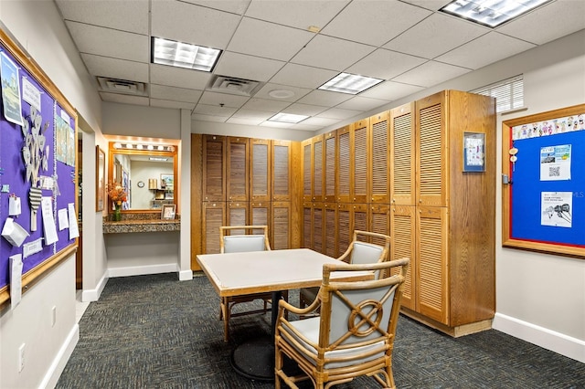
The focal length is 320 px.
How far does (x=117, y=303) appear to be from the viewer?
3.86 metres

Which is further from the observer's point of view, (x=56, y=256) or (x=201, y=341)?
(x=201, y=341)

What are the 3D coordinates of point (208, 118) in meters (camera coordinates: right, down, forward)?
(-1.48, -1.35, 5.66)

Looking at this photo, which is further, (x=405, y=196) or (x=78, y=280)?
(x=78, y=280)

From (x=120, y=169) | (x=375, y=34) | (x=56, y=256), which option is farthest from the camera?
(x=120, y=169)

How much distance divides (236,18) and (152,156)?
3635mm

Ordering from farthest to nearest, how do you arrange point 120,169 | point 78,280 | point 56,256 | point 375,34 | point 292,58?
1. point 120,169
2. point 78,280
3. point 292,58
4. point 375,34
5. point 56,256

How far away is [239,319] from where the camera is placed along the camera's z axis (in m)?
3.42

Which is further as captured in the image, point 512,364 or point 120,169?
point 120,169

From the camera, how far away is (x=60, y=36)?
2.44 meters

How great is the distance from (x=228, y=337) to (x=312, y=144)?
340 centimetres

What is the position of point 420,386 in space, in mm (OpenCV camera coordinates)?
(879, 1317, 2193)

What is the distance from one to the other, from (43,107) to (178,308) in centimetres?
259

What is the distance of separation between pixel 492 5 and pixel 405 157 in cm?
148

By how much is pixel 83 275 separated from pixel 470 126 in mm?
4612

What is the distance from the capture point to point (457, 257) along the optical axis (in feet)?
9.76

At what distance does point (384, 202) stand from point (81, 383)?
125 inches

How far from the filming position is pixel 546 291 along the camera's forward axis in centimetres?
282

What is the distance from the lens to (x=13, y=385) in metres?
1.57

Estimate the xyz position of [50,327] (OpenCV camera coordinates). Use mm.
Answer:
(-1622, 892, 2150)

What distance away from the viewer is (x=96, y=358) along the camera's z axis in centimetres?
255

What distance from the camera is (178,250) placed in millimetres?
5414

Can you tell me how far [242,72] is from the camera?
3574 mm
